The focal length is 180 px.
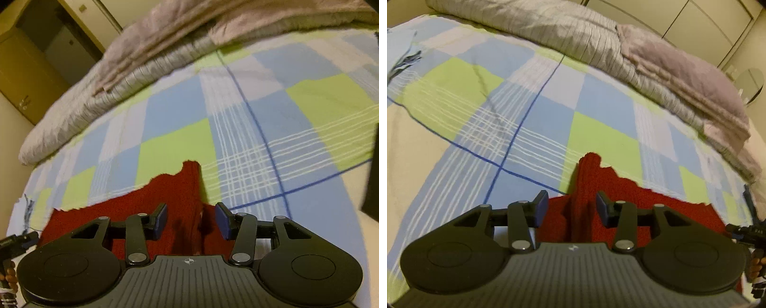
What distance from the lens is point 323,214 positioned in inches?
6.07

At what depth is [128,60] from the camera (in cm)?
46.4

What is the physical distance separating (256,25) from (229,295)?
1.884 ft

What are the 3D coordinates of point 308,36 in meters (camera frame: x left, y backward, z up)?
(-0.359, -0.336, 0.387)

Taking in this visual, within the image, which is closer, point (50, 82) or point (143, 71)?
point (143, 71)

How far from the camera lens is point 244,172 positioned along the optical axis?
0.23 meters

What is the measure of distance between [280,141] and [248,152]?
2.02 inches

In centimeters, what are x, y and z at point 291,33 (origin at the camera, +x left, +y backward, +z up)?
(-31.7, -37.0, 41.2)

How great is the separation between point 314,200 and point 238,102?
21.7 cm

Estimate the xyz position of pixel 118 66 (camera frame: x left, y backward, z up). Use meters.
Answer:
(0.232, -0.477, 0.320)

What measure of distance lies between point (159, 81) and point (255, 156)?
408 mm

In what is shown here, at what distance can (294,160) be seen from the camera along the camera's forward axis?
205 millimetres

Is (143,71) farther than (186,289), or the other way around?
(143,71)

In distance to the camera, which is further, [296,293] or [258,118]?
[258,118]

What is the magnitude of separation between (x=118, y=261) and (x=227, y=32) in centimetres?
55.2

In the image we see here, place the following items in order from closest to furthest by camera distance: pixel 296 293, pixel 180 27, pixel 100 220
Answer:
pixel 296 293, pixel 100 220, pixel 180 27

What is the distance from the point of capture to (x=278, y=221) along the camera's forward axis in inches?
3.25

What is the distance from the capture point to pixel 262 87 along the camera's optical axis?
0.30 metres

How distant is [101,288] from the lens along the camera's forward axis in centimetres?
3.8

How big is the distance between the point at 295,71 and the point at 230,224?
357 millimetres

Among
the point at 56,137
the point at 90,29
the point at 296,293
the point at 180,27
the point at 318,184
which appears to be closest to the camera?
the point at 296,293

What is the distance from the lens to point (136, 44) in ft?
1.46

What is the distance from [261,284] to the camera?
4.2cm
